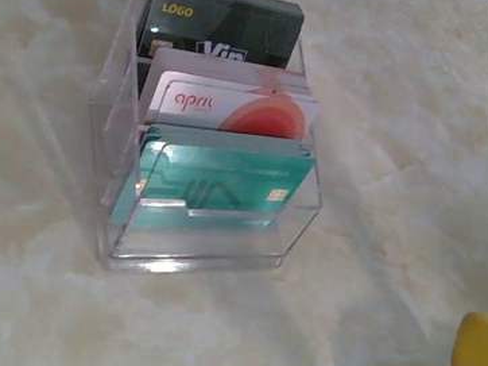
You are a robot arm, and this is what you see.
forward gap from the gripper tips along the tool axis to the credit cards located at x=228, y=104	16 centimetres.
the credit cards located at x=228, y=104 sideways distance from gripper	Right: 2 centimetres.
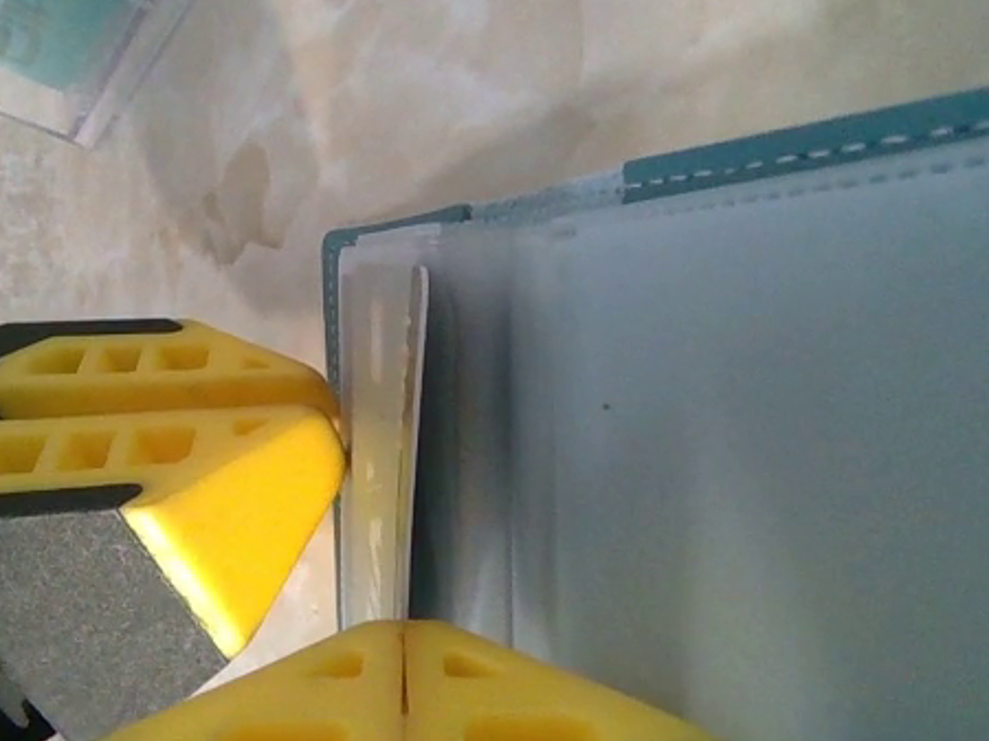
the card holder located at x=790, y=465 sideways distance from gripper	Right: 4 centimetres.
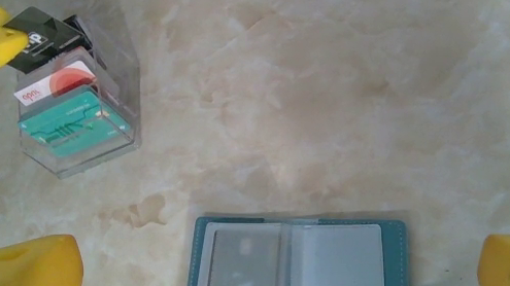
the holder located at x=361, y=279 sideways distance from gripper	Right: 5 centimetres.
